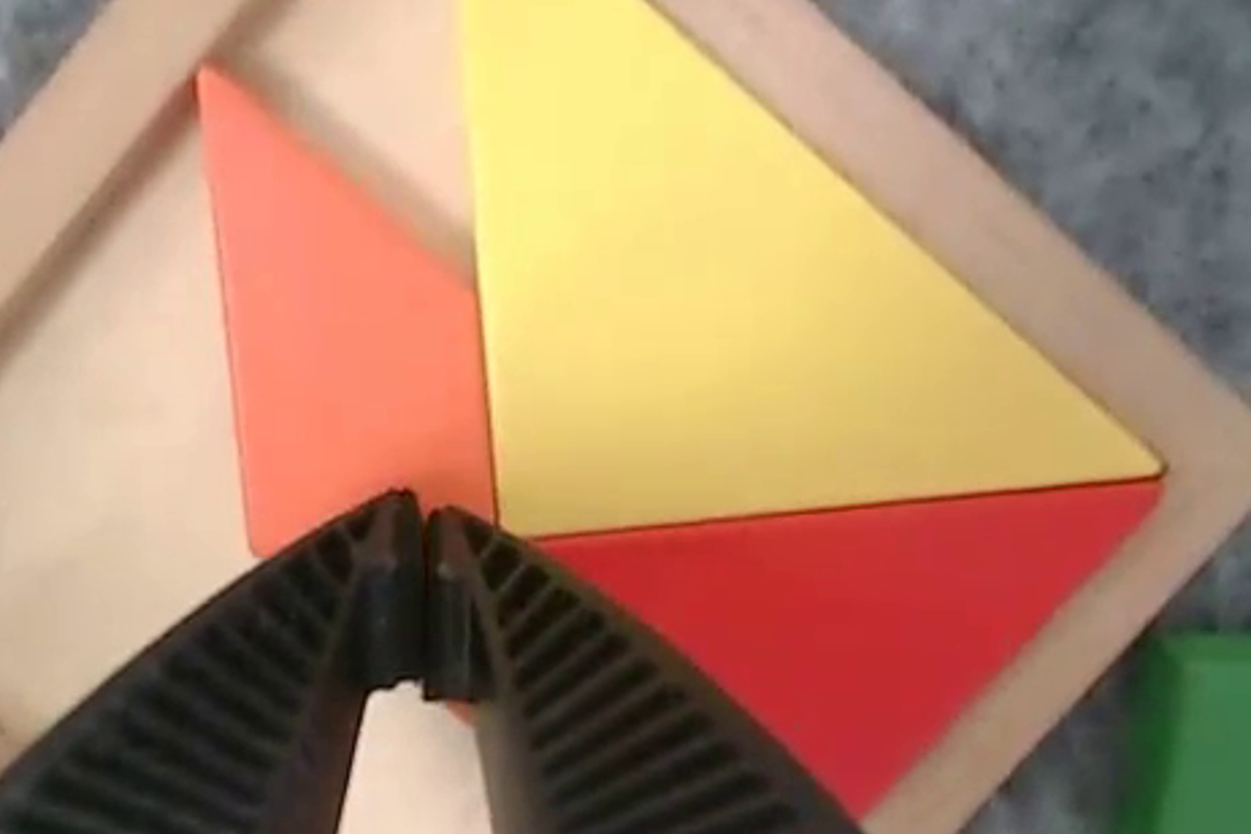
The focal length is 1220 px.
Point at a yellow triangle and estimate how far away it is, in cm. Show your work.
Pixel: (721, 339)
Edge pixels: (498, 490), (806, 147)
Size in pixels = √((806 - 498)² + (490 - 147)²) = 461 px
True size ≈ 4.6 cm
Distance = focal length · true size / size in pixels = 1220 · 4.6 / 461 = 12.2 cm
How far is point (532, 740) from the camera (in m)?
0.091
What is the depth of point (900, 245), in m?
0.121
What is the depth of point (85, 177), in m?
0.116
